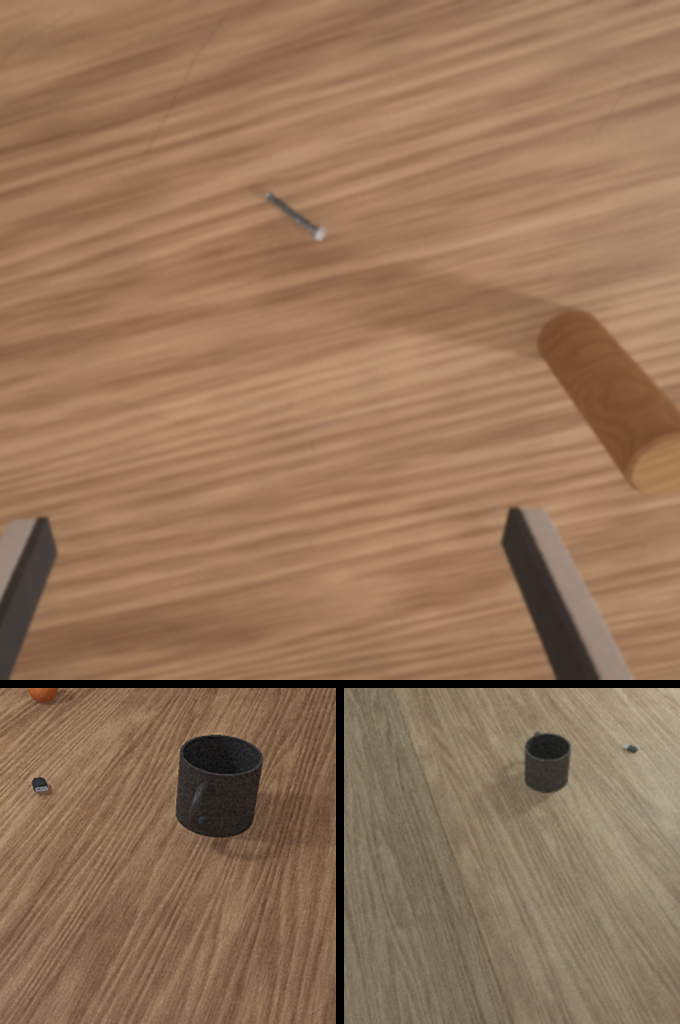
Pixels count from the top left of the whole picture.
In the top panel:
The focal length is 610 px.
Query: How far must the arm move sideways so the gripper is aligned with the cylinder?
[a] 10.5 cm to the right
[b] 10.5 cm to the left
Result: [a] 10.5 cm to the right
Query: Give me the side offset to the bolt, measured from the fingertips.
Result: 0.7 cm to the right.
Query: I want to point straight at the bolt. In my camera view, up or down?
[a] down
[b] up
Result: [b] up
